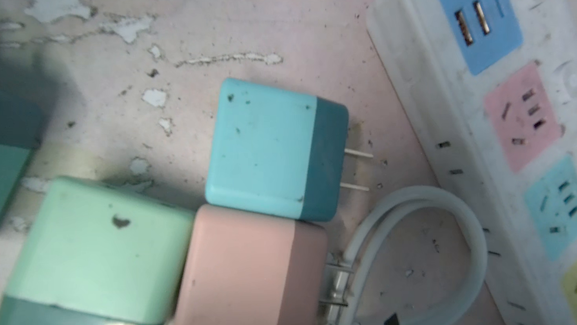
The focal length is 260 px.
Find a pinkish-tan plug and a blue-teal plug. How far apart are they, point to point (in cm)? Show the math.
Pinkish-tan plug: pixel (251, 274), depth ≈ 8.8 cm
Blue-teal plug: pixel (275, 146), depth ≈ 9.0 cm
Gap in the image plane ≈ 4.1 cm
Depth gap = 9.0 − 8.8 = 0.2 cm
Total distance = √(gap in the image plane² + depth gap²) = √(4.1² + 0.2²) = 4.1 cm
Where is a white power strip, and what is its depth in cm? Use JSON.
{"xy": [536, 196], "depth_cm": 11.6}
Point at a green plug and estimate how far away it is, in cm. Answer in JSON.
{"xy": [96, 261], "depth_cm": 7.6}
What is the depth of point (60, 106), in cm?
9.3
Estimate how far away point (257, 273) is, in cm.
8.9
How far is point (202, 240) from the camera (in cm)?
8.5
